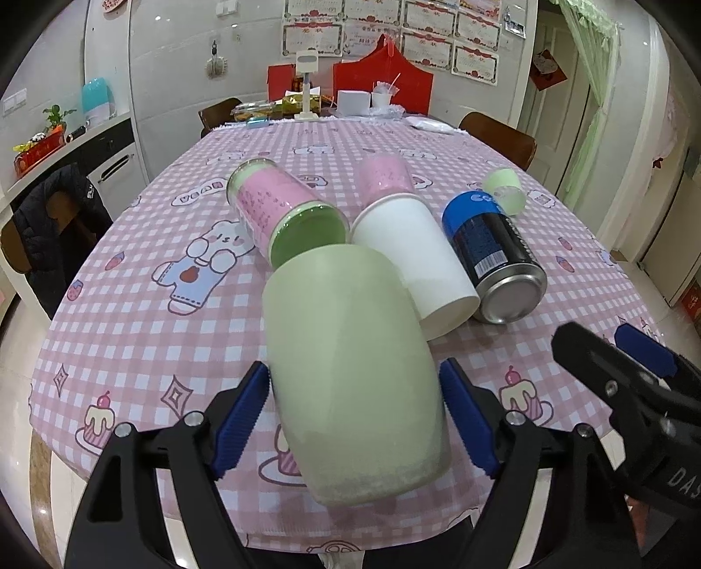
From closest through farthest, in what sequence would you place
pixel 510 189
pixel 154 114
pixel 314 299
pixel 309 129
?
pixel 314 299 < pixel 510 189 < pixel 309 129 < pixel 154 114

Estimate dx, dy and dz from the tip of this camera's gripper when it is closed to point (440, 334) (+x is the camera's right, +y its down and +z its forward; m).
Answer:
(0.061, -0.006, 0.050)

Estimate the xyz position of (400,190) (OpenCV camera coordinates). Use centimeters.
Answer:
(4.4, -9.7, 24.0)

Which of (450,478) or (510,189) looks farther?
(510,189)

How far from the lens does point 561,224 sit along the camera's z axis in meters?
0.36

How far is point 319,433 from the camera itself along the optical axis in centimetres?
8.7

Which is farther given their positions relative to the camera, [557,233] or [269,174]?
[557,233]

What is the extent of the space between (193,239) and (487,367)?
30.2cm

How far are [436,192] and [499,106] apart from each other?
1.36 metres

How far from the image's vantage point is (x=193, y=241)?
0.25m

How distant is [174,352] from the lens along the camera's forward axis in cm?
16.2

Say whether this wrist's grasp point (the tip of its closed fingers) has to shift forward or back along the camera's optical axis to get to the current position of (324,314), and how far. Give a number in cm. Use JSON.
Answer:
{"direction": "back", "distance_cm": 2.5}

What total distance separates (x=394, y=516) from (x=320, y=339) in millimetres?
107

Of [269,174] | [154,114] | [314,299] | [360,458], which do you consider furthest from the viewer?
[154,114]

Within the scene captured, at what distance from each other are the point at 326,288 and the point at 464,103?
153.8cm

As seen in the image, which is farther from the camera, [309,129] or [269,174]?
[309,129]

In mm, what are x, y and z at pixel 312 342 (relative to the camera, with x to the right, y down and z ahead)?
(-16, 19, 102)

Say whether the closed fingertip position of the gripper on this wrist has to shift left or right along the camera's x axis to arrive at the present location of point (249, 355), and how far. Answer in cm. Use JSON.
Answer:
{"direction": "left", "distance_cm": 7.0}

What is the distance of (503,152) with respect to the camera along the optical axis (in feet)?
2.39

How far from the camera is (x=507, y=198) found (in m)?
0.32

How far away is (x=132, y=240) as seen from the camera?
25.1 cm

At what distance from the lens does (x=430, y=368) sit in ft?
0.36

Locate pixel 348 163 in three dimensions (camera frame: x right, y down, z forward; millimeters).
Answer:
(-7, -215, 414)

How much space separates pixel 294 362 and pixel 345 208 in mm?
240

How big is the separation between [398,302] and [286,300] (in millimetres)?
49

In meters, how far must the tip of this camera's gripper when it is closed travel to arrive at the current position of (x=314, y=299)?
0.04

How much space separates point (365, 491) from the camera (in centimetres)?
7.6
